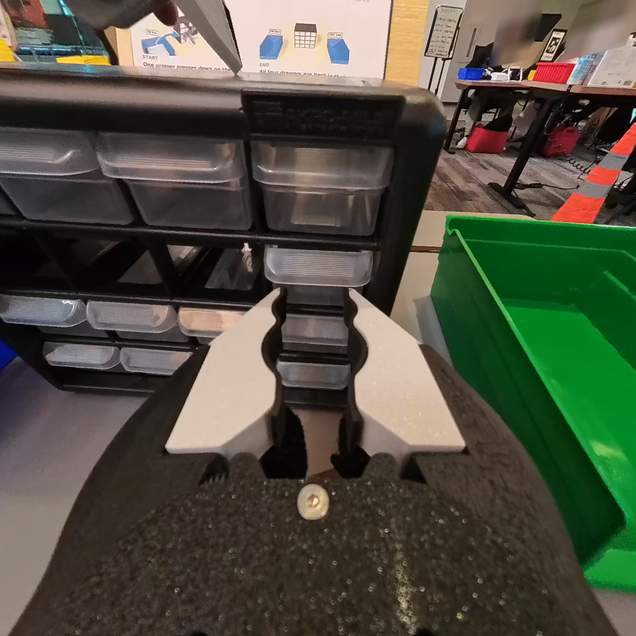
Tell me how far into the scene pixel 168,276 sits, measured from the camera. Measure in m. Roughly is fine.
0.16m, roughly.
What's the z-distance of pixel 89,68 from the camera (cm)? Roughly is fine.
Approximately 11cm.
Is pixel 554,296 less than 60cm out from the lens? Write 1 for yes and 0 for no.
1
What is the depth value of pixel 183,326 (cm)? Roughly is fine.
Around 17cm.
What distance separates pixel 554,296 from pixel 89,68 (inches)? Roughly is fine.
Looks like 18in.
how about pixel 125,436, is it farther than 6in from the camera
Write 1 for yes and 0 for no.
0
